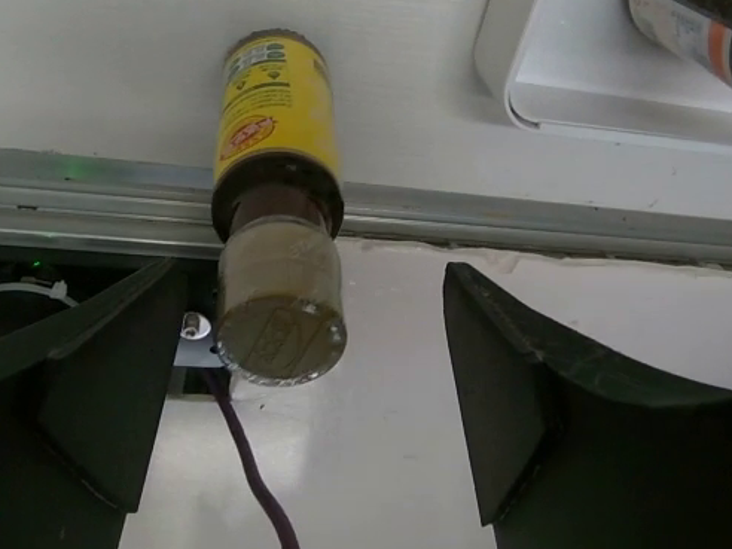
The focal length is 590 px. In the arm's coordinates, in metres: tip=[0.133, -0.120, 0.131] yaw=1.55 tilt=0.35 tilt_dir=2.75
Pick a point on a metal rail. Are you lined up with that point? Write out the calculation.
Metal rail: pixel (17, 191)
Spot straight below the gripper: (311, 273)
Error right in the picture ≈ -0.129 m
Error up in the picture ≈ -0.047 m (measured in the arm's xy plane; from this camera angle, the point appears above the landing spot)
Picture right, in the arm's axes = (cos(yaw), sin(yaw)) = (cos(1.55), sin(1.55)) = (0.021, 1.000)
Picture up, in the arm's axes = (-sin(yaw), cos(yaw)) = (-1.000, 0.021)
Move = error right × picture right + error up × picture up = -0.129 × (0.021, 1.000) + (-0.047) × (-1.000, 0.021) = (0.044, -0.130) m
Target = tip + move = (0.133, -0.120) + (0.044, -0.130) = (0.177, -0.250) m
Length of the move = √(0.044² + (-0.130)²) = 0.137 m
Lined up (within 0.02 m)? 0.137 ≥ 0.02, so no
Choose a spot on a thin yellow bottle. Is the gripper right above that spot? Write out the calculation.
Thin yellow bottle: pixel (273, 128)
Spot straight below the gripper: (311, 273)
Error right in the picture ≈ -0.007 m
Error up in the picture ≈ 0.025 m
Picture right, in the arm's axes = (cos(yaw), sin(yaw)) = (cos(1.55), sin(1.55)) = (0.021, 1.000)
Picture up, in the arm's axes = (-sin(yaw), cos(yaw)) = (-1.000, 0.021)
Move = error right × picture right + error up × picture up = -0.007 × (0.021, 1.000) + 0.025 × (-1.000, 0.021) = (-0.025, -0.006) m
Target = tip + move = (0.133, -0.120) + (-0.025, -0.006) = (0.108, -0.126) m
Length of the move = √((-0.025)² + (-0.006)²) = 0.026 m
Lined up (within 0.02 m)? 0.026 ≥ 0.02, so no
